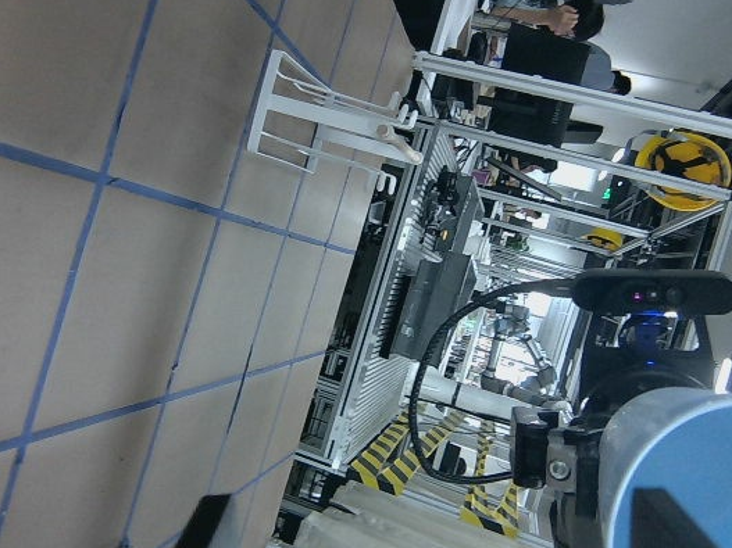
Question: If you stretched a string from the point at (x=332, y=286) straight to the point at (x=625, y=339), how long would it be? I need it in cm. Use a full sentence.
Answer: The Euclidean distance from the point at (x=332, y=286) to the point at (x=625, y=339) measures 107.8 cm.

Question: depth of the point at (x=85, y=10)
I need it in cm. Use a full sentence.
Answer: From where the picture was taken, the point at (x=85, y=10) is about 50.4 cm away.

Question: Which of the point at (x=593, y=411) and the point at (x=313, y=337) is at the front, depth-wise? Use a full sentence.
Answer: In the depth comparison of the point at (x=593, y=411) and the point at (x=313, y=337), the closer one is the point at (x=593, y=411).

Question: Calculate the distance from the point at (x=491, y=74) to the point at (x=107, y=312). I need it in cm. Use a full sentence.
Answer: The distance separating the point at (x=491, y=74) and the point at (x=107, y=312) is roughly 119.8 cm.

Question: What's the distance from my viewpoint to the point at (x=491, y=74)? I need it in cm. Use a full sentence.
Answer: From the viewpoint of this photo, the point at (x=491, y=74) is 156.6 cm away.

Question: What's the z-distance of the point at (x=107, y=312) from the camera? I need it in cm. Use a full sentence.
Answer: The camera is separated from the point at (x=107, y=312) by 64.5 cm.

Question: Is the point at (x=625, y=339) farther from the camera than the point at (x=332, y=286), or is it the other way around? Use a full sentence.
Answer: Given the point at (x=625, y=339) and the point at (x=332, y=286), the farther one from the lens is the point at (x=332, y=286).

